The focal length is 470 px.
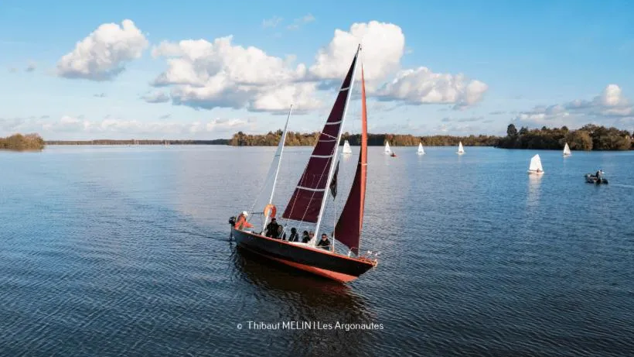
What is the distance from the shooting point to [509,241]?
37944 mm

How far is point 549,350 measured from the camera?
19.4 meters

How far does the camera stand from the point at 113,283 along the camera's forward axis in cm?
2678

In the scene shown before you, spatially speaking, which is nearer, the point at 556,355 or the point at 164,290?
the point at 556,355

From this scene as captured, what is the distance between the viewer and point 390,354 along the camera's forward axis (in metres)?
19.3

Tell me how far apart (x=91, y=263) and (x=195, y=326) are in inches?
515

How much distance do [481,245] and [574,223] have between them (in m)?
15.3

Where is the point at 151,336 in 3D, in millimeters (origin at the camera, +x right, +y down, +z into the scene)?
(-7157, 6839, 20395)

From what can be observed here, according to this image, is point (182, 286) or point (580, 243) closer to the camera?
point (182, 286)

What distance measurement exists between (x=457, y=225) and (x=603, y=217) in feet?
56.0

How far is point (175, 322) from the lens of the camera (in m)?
21.8

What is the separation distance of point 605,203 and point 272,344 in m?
54.4

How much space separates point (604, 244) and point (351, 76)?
2491cm

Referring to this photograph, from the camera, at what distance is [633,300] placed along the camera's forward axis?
24.6 metres

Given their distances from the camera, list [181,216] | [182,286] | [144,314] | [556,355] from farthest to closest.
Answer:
[181,216] → [182,286] → [144,314] → [556,355]

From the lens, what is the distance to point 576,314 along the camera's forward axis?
22.9 m

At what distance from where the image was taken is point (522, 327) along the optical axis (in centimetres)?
2149

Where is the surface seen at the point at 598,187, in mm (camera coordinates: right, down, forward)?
(45882, 1512, 76584)

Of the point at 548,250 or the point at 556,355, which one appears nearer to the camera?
the point at 556,355

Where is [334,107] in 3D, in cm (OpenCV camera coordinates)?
(107, -437, 2892)

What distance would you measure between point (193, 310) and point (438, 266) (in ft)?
51.8

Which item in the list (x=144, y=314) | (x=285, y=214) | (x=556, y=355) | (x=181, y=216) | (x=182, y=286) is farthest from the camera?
(x=181, y=216)

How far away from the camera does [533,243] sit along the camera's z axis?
37.3 metres
